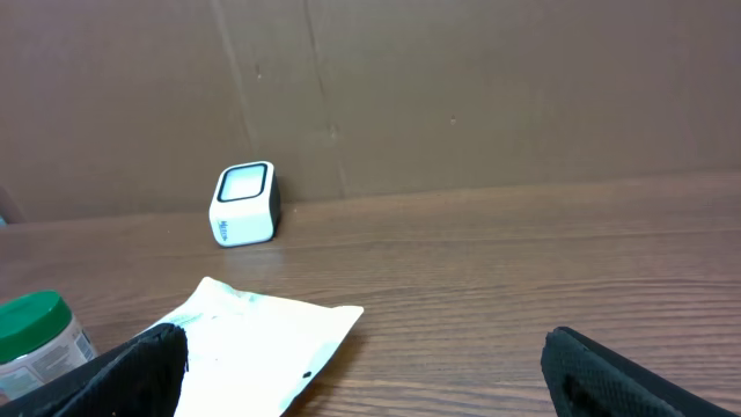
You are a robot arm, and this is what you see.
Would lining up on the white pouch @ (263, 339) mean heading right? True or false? False.
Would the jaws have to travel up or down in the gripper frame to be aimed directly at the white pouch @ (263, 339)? Down.
